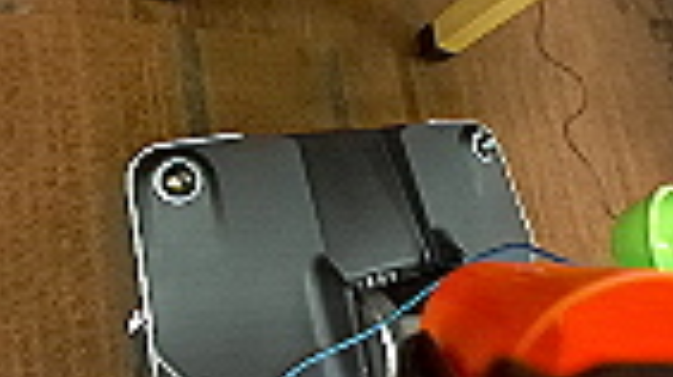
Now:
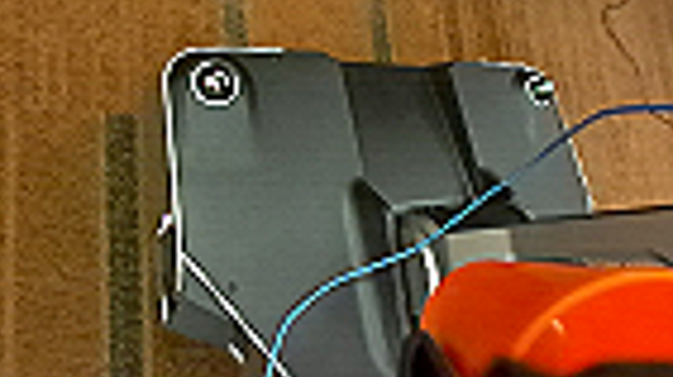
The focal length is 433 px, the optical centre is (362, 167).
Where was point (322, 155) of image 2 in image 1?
[284, 238]
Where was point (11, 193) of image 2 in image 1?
out of view
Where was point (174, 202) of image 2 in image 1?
[144, 305]
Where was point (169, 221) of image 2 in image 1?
[139, 322]
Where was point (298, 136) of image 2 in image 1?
[260, 222]
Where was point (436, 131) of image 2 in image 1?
[391, 194]
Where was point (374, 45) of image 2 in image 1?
[330, 97]
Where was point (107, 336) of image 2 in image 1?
out of view
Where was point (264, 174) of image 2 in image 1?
[230, 264]
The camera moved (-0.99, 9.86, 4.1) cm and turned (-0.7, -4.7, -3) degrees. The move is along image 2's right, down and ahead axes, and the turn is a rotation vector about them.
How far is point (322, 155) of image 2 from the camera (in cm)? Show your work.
Match in image 1: (284, 238)
Lens distortion: small
Without the rotation = (284, 238) rotated by (0.7, 4.7, 3) degrees = (317, 229)
Shift in y = 229 - 155 = 74 px
Pixels from centre = 229 - 167 = 62 px
Depth = (focal length · move down - pixels from centre · move ahead) / shift = (433 · 9.86 - 62 · 4.1) / 74 = (4269.38 - 254.2) / 74 = 4015.18 / 74 = 54.3 cm
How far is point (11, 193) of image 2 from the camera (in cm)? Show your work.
Match in image 1: out of view, so can't triangulate
Depth ≈ 63.6 cm
